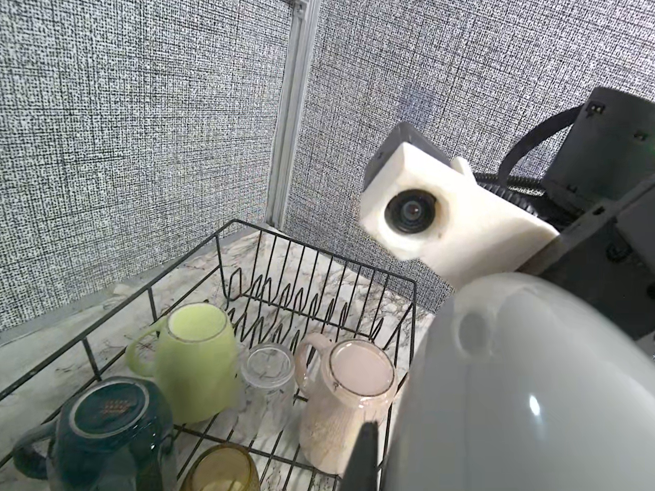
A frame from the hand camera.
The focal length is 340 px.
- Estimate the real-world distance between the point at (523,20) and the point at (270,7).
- ~0.453 m
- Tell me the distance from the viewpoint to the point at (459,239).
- ~0.130 m
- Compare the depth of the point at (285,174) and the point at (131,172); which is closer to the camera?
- the point at (131,172)
